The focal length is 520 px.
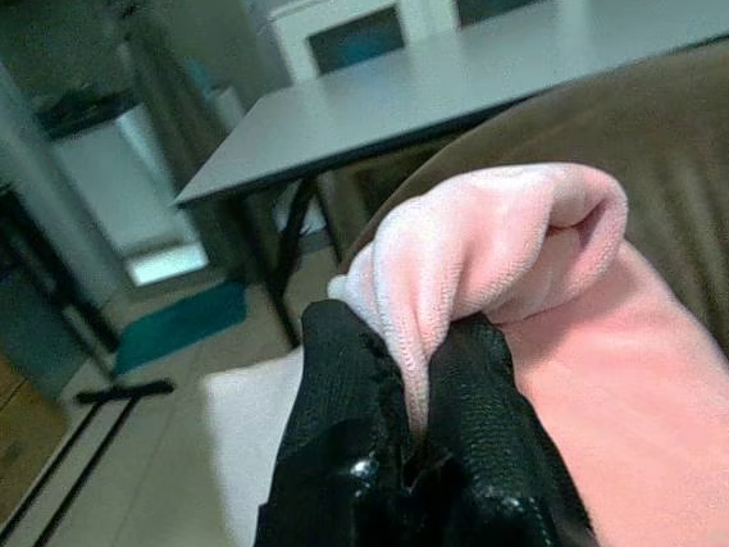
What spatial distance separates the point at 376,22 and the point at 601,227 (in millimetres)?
1209

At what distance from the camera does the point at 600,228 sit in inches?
4.18

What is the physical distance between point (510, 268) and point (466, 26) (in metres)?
1.245

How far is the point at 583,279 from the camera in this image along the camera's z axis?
11.0 centimetres

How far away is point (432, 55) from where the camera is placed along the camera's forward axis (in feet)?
3.347

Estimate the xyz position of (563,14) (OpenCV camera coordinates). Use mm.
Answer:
(363, -473, 956)

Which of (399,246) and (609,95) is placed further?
(609,95)

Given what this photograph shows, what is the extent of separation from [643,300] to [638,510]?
5.0cm

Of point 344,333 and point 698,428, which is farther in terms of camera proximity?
point 698,428

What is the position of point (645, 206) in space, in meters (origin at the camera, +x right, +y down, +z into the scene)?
(0.289, -0.069, 0.538)

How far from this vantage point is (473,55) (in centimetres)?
90.8

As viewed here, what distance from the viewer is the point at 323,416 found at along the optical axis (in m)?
0.063

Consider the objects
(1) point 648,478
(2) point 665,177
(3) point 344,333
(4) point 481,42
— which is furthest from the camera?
(4) point 481,42

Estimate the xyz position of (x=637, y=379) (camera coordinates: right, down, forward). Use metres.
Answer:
(0.060, 0.023, 0.115)

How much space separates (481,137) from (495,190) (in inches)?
20.97

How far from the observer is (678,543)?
3.63 inches

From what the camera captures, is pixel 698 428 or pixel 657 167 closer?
pixel 698 428

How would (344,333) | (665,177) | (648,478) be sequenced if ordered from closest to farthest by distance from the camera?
(344,333) → (648,478) → (665,177)

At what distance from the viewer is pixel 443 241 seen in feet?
0.264

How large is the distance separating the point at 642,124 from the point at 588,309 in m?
0.516

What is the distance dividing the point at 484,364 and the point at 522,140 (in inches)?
21.40

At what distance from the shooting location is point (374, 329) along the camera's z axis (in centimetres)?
7.7

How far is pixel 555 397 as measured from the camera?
0.113 metres
